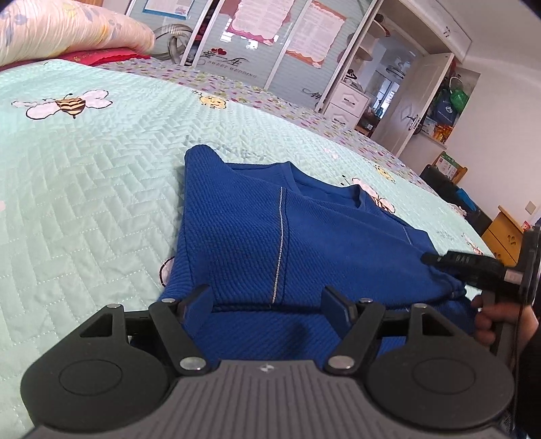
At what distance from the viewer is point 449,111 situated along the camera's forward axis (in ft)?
6.66

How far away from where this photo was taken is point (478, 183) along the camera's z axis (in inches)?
66.53

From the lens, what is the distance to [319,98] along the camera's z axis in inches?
84.56

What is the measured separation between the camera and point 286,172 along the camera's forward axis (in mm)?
322

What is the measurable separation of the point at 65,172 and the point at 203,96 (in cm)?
49.0

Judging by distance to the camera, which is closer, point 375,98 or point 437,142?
point 437,142

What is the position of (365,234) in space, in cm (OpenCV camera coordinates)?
(11.7, 0.6, 28.4)

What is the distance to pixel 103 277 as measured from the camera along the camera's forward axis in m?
0.13

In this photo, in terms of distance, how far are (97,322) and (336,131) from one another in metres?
1.18

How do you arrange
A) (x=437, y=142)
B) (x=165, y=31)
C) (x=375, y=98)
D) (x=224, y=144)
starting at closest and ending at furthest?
(x=224, y=144)
(x=165, y=31)
(x=437, y=142)
(x=375, y=98)

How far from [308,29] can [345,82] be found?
631 millimetres

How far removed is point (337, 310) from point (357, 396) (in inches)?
2.62

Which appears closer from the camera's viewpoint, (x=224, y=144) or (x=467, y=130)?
(x=224, y=144)

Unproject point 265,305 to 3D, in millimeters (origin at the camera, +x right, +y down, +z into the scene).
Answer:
(0, 48, 156)

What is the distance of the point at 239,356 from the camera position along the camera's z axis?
4.88 inches

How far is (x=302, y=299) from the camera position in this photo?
169 mm

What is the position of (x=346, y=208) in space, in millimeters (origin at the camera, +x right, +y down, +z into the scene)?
(104, -27, 318)

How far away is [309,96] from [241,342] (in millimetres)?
2425

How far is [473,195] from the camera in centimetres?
173.7

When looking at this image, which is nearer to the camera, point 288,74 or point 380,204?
point 380,204

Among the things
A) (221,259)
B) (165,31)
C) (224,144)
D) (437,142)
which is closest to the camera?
(221,259)

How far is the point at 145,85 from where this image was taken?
18.67 inches

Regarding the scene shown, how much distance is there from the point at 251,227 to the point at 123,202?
10.9cm
